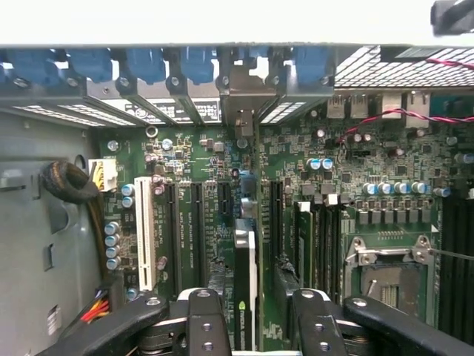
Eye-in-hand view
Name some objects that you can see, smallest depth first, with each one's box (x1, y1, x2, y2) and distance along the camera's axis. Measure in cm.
black cable bundle: [41, 161, 107, 277], 16.6 cm
green motherboard: [99, 113, 474, 351], 23.0 cm

